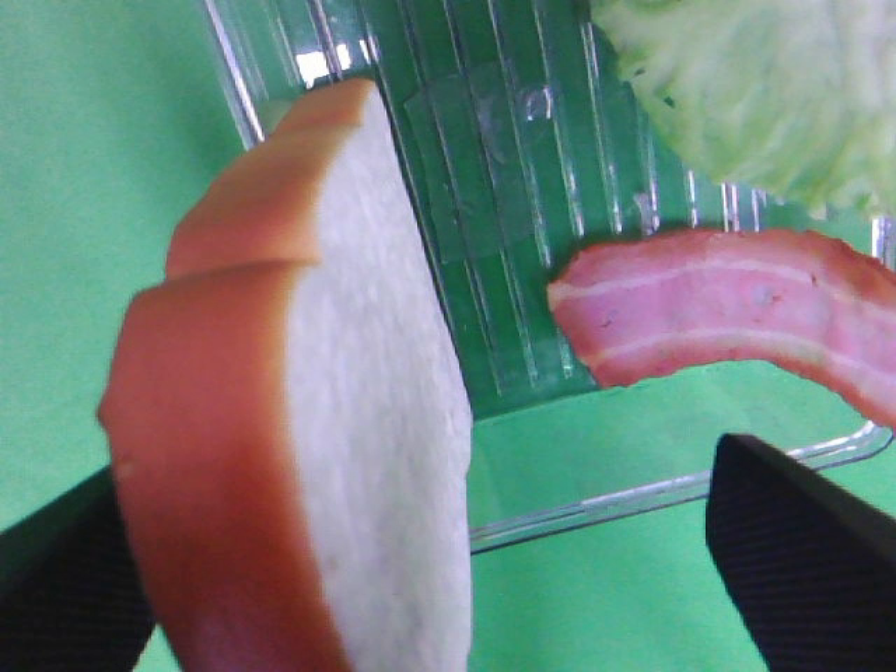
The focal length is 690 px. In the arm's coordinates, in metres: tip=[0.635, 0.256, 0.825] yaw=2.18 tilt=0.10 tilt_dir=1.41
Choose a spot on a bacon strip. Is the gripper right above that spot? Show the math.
Bacon strip: pixel (664, 304)
Going straight down, the gripper lands at: (420, 287)
Error right in the picture ≈ 0.073 m
Error up in the picture ≈ -0.005 m
Picture right, in the arm's axes = (cos(yaw), sin(yaw)) = (cos(2.18), sin(2.18)) = (-0.572, 0.820)
Picture up, in the arm's axes = (-sin(yaw), cos(yaw)) = (-0.820, -0.572)
Move = error right × picture right + error up × picture up = 0.073 × (-0.572, 0.820) + (-0.005) × (-0.820, -0.572) = (-0.038, 0.063) m
New position = tip + move = (0.635, 0.256) + (-0.038, 0.063) = (0.597, 0.319) m
Length of the move = √((-0.038)² + 0.063²) = 0.074 m
Lined up (within 0.02 m)? 0.074 ≥ 0.02, so no
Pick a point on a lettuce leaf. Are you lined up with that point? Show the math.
Lettuce leaf: pixel (770, 94)
Going straight down, the gripper lands at: (420, 287)
Error right in the picture ≈ 0.081 m
Error up in the picture ≈ 0.058 m
Picture right, in the arm's axes = (cos(yaw), sin(yaw)) = (cos(2.18), sin(2.18)) = (-0.572, 0.820)
Picture up, in the arm's axes = (-sin(yaw), cos(yaw)) = (-0.820, -0.572)
Move = error right × picture right + error up × picture up = 0.081 × (-0.572, 0.820) + 0.058 × (-0.820, -0.572) = (-0.094, 0.033) m
New position = tip + move = (0.635, 0.256) + (-0.094, 0.033) = (0.541, 0.289) m
Length of the move = √((-0.094)² + 0.033²) = 0.100 m
Lined up (within 0.02 m)? 0.100 ≥ 0.02, so no
